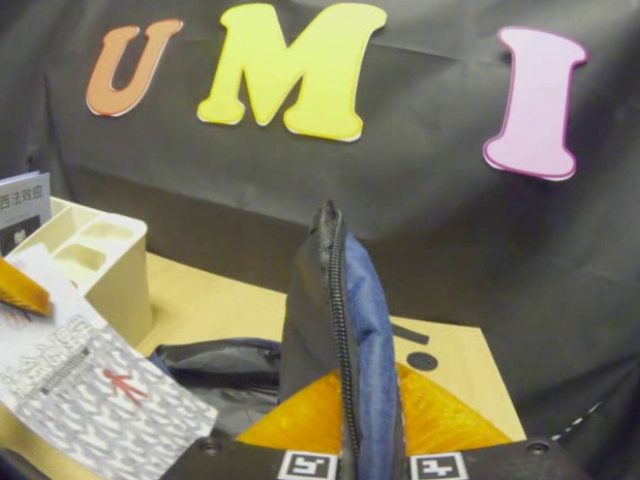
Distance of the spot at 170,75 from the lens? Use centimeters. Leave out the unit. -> 64.7
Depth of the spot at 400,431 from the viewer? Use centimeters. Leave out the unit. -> 8.0
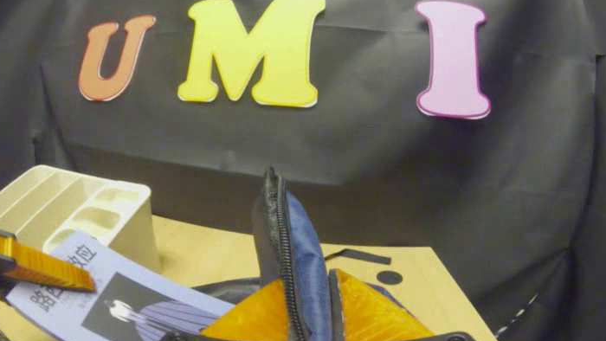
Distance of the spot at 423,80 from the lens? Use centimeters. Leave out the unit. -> 52.1
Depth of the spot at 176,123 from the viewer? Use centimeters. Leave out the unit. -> 66.0
